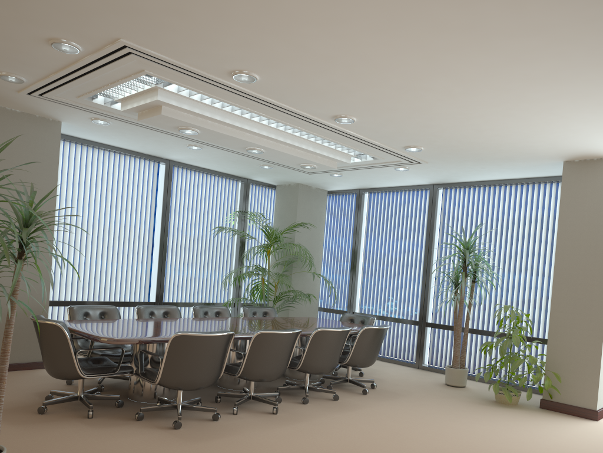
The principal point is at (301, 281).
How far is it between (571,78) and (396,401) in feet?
12.6

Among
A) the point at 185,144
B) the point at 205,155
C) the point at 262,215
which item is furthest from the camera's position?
the point at 262,215

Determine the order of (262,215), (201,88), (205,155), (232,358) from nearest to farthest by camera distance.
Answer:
(201,88)
(232,358)
(205,155)
(262,215)

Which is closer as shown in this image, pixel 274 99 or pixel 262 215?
pixel 274 99

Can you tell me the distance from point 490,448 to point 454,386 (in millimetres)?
2667

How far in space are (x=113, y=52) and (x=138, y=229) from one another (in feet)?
13.9

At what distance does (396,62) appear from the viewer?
384cm

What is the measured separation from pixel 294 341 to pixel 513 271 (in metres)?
4.03

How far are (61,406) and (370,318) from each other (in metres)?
4.39

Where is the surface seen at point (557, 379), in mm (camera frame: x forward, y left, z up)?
(6295, -3102, -1183)

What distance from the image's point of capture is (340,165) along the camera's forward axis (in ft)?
25.0

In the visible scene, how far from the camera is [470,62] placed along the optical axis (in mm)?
3748

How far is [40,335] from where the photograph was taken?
4565 millimetres

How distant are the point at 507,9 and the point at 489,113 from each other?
6.25 feet

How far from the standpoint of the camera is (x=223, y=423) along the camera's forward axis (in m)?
4.76

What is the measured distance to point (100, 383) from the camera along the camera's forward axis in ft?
18.3

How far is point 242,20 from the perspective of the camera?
338 cm

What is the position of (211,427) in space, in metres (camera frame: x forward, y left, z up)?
(4.63, 0.81, -1.30)

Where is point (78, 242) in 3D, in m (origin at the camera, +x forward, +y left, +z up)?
(7.38, 3.18, 0.56)

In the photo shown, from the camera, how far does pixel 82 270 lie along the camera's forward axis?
7455 mm

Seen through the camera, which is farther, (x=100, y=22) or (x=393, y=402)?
(x=393, y=402)

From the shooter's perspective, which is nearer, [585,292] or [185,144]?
[585,292]

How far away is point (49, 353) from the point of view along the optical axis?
4559 mm
